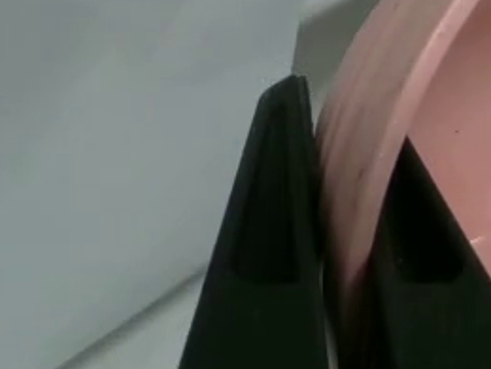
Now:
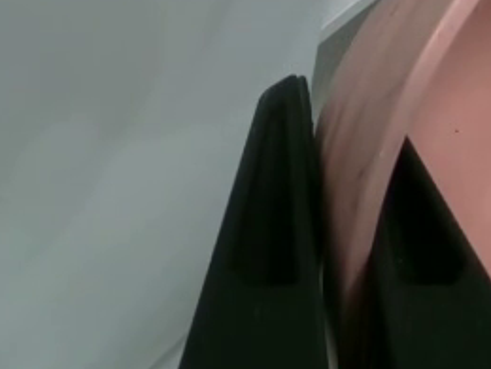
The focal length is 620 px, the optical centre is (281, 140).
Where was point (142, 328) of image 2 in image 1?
[96, 278]
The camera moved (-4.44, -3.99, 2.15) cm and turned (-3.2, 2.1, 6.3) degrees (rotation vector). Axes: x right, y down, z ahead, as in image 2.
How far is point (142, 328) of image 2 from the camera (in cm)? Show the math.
Match in image 1: (96, 278)
Lens distortion: small
Corrected for the turn = (96, 278) rotated by (3.2, -2.1, -6.3) degrees = (88, 264)
Shift in y = 264 - 328 = -64 px
Pixels from centre = 264 - 140 = 124 px
Depth = (focal length × move down - pixels from centre × move ahead) / shift = (620 × (-3.99) - 124 × 2.15) / (-64) = (-2473.8 - 266.6) / (-64) = -2740.4 / (-64) = 42.8 cm
